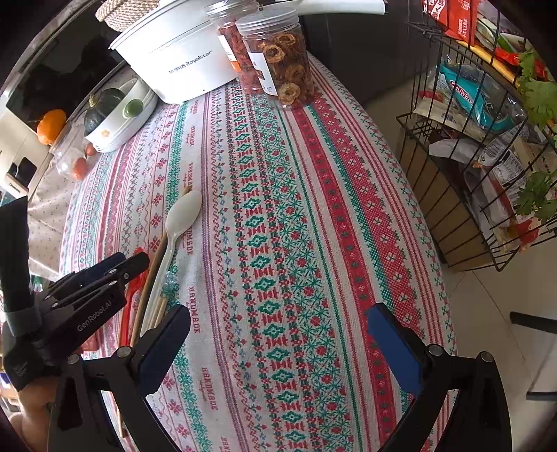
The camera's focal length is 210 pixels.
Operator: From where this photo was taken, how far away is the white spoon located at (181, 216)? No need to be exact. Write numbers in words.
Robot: seven inches
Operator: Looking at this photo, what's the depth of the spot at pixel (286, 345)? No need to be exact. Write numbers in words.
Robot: six inches
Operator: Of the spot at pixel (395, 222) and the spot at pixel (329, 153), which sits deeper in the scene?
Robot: the spot at pixel (329, 153)
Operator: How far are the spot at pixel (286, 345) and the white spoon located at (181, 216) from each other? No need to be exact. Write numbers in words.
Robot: six inches
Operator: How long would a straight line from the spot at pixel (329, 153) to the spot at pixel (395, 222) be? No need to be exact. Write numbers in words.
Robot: three inches
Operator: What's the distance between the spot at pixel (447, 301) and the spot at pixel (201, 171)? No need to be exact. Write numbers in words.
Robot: ten inches
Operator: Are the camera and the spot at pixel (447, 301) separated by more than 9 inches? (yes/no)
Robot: no
